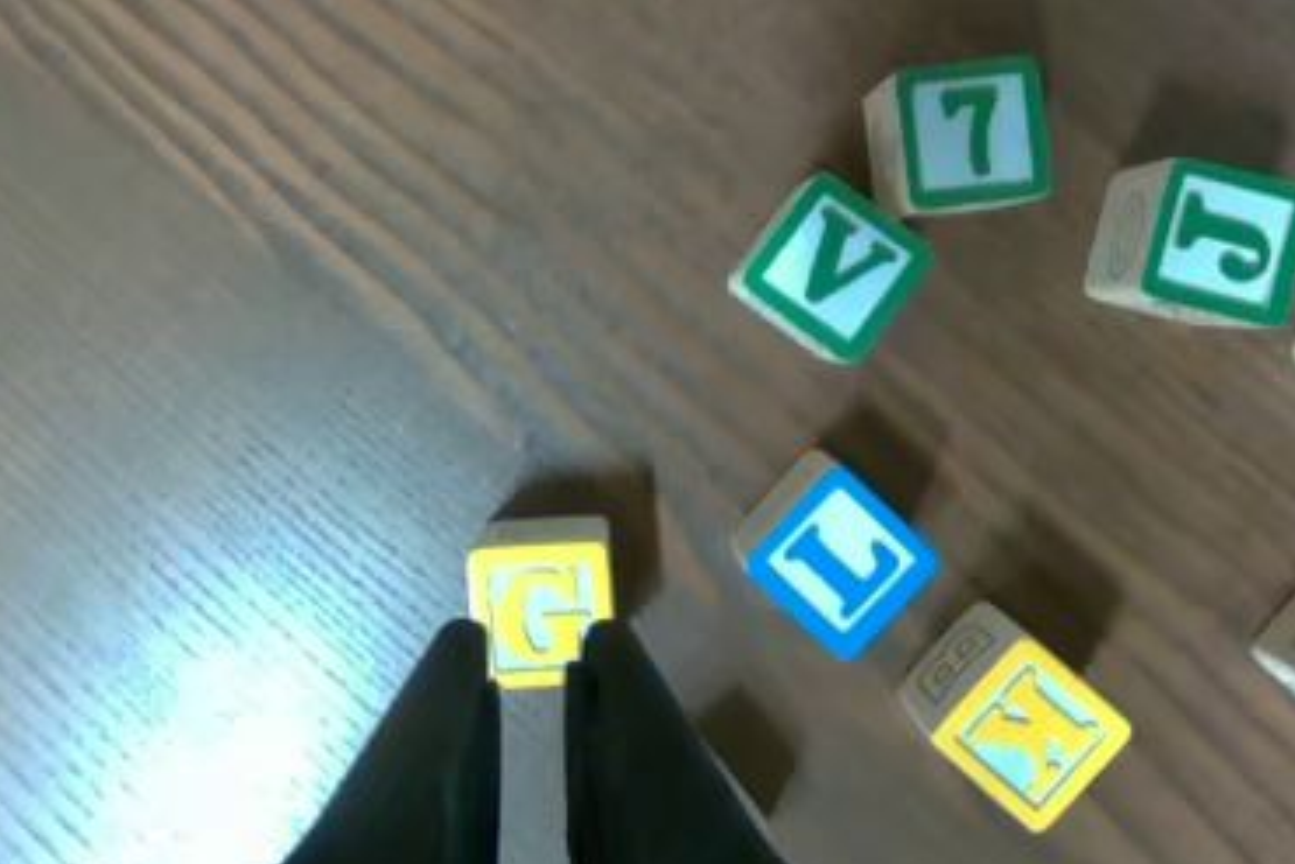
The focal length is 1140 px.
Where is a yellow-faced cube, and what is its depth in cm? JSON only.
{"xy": [540, 592], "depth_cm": 24.2}
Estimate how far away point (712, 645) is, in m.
0.269
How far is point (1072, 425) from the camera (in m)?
0.263
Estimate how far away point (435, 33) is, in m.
0.277
